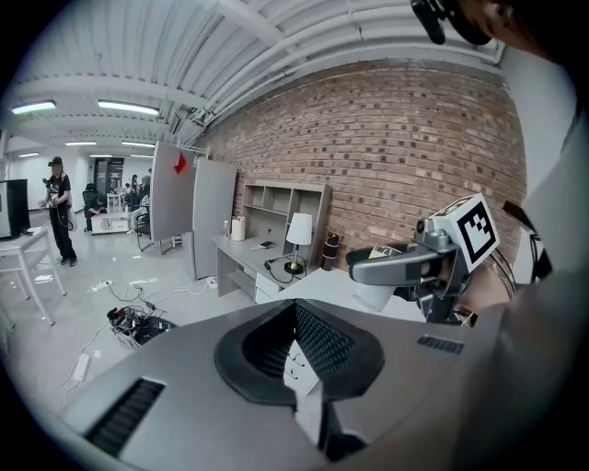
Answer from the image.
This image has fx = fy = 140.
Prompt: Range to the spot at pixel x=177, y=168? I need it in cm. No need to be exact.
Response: ~98 cm

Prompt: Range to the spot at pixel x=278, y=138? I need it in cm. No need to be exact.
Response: ~126 cm

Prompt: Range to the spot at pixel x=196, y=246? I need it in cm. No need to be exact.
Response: ~147 cm

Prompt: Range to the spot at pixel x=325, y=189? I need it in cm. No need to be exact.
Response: ~91 cm

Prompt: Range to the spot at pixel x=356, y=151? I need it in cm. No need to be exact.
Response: ~85 cm

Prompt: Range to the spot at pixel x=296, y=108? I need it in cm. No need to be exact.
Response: ~109 cm

